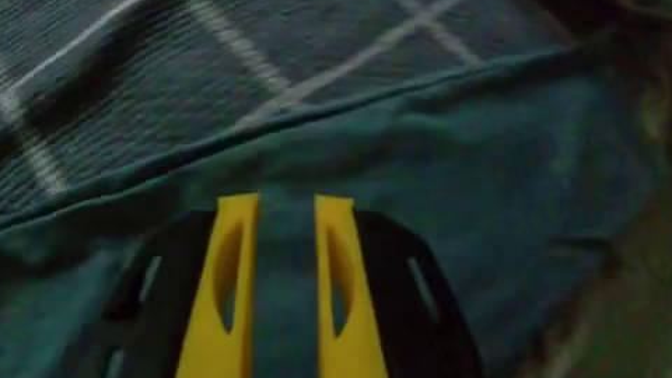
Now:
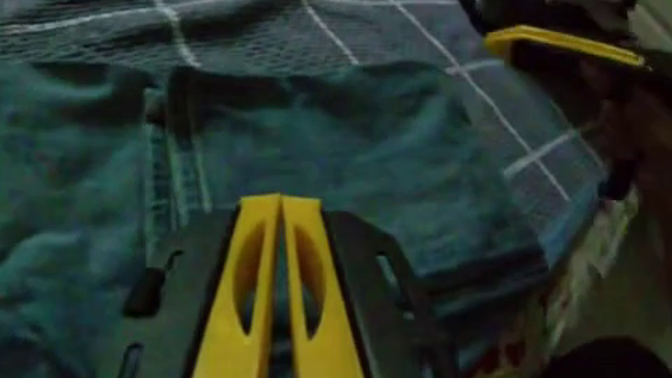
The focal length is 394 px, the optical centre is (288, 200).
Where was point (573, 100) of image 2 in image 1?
[579, 3]
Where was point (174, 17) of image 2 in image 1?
[16, 108]
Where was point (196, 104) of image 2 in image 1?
[58, 266]
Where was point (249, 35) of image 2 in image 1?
[116, 95]
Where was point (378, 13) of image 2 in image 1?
out of view
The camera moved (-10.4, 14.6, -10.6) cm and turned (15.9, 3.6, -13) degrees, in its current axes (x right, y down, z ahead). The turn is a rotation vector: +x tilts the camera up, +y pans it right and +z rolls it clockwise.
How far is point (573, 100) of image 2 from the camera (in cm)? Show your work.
In image 1: (579, 3)
Lens distortion: too large to triangulate
Estimated depth ≈ 63.0 cm
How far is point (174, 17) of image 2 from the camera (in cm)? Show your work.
In image 1: (16, 108)
Lens distortion: too large to triangulate
Estimated depth ≈ 38.9 cm
